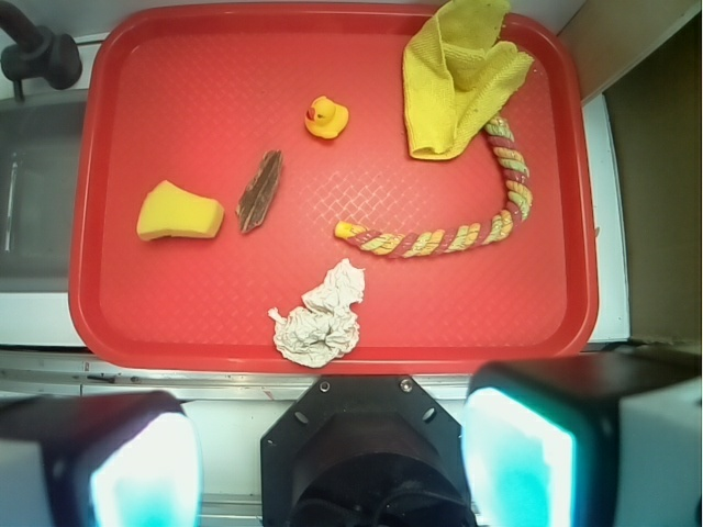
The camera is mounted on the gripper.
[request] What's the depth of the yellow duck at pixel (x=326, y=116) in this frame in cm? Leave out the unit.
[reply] 27.1
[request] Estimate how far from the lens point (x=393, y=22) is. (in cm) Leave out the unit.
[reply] 29.4
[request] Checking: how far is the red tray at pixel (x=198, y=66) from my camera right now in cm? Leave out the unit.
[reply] 29.1
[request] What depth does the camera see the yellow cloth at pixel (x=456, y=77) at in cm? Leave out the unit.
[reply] 28.4
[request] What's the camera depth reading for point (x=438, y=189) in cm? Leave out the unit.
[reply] 28.7
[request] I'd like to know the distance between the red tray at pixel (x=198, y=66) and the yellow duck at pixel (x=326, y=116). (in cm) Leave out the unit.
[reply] 12.2
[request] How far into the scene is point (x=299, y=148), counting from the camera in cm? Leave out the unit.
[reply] 28.6
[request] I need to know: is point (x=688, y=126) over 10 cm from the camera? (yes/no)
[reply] Yes
